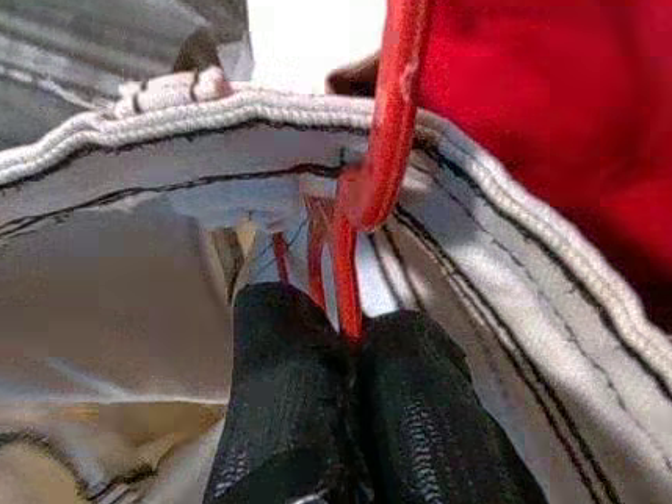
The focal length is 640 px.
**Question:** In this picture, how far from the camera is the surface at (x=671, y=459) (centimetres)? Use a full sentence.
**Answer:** Seen from the camera, the surface at (x=671, y=459) lies at a depth of 8.7 cm.

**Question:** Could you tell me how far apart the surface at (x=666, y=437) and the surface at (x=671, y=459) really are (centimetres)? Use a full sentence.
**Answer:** Going straight from the surface at (x=666, y=437) to the surface at (x=671, y=459) covers 0.3 cm.

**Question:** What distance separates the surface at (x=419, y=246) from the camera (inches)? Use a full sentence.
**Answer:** From where the picture was taken, the surface at (x=419, y=246) is about 4.2 in away.

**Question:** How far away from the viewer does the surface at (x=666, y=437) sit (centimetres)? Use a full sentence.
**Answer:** In this image, the depth of the surface at (x=666, y=437) is roughly 8.7 cm.

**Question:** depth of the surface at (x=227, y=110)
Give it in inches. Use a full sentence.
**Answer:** From the viewpoint of this photo, the surface at (x=227, y=110) is 3.3 in away.

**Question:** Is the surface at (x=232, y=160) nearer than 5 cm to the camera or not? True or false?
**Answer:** false

